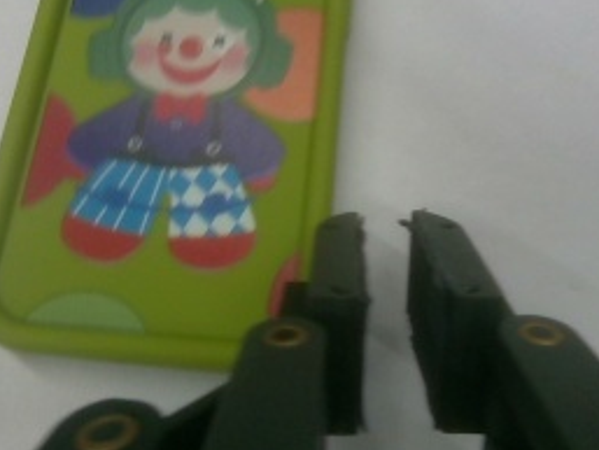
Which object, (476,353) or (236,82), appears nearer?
(476,353)

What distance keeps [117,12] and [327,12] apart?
2.06 inches

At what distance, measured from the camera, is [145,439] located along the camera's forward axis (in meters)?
0.06

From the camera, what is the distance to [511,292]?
11.2cm

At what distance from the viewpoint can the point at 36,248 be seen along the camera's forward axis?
116 millimetres

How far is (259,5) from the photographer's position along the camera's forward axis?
12.6cm

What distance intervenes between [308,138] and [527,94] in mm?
58

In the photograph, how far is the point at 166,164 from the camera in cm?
11.7

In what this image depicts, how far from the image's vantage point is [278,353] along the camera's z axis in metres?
0.07

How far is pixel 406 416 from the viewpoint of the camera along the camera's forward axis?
0.352 ft

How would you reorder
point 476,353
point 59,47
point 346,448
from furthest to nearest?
point 59,47 > point 346,448 > point 476,353

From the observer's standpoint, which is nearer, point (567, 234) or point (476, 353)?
point (476, 353)

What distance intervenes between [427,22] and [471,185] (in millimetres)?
47

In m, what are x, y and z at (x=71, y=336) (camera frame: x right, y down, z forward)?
(-0.048, 0.024, 0.110)

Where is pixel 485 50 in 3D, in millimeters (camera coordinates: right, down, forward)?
(49, -46, 128)

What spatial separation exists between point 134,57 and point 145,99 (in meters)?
0.01

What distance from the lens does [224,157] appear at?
117 mm

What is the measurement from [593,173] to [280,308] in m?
0.09

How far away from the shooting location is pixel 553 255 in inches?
4.47

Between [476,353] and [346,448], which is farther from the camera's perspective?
[346,448]

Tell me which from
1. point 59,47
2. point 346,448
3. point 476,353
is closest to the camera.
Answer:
point 476,353

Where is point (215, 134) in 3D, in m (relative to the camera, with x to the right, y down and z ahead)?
(-0.019, -0.021, 0.118)

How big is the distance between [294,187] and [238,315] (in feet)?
0.10
